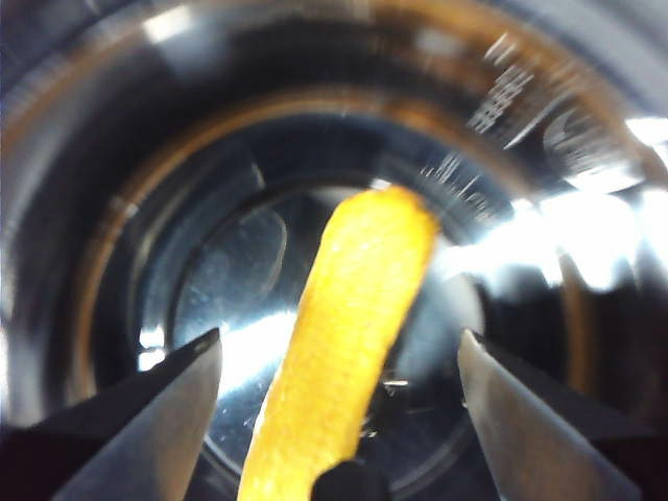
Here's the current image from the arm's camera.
how far from the corn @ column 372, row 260 are the gripper tips right now
Measure in centimeters. Format: JSON
=> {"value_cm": 3.0}
